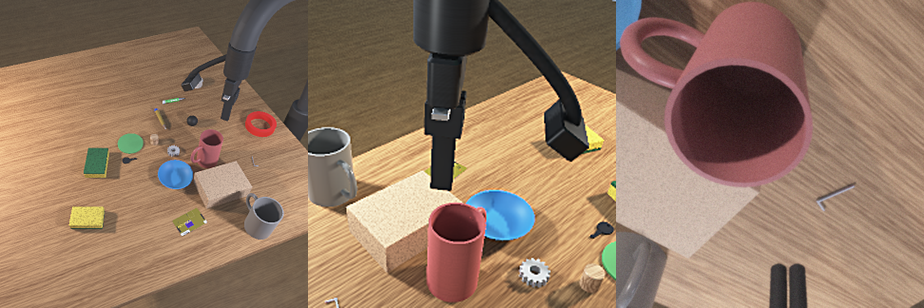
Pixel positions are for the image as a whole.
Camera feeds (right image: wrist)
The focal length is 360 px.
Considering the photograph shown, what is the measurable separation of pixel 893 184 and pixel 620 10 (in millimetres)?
260

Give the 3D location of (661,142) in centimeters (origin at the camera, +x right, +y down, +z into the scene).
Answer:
(-7.4, -0.8, 24.8)

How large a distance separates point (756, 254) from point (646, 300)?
116 mm

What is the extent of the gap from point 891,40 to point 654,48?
0.171 meters

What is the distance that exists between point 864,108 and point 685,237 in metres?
0.180

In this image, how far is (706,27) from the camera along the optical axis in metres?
0.254

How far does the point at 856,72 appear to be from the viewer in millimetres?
270

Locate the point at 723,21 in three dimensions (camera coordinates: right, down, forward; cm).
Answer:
(-2.7, -7.8, 21.2)

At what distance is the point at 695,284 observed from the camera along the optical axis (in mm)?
418

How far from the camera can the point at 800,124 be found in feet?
0.639

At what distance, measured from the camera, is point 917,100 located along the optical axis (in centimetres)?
28.1

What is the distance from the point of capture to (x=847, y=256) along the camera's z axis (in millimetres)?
385

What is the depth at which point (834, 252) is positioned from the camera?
1.255ft

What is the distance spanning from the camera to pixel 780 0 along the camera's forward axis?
243mm
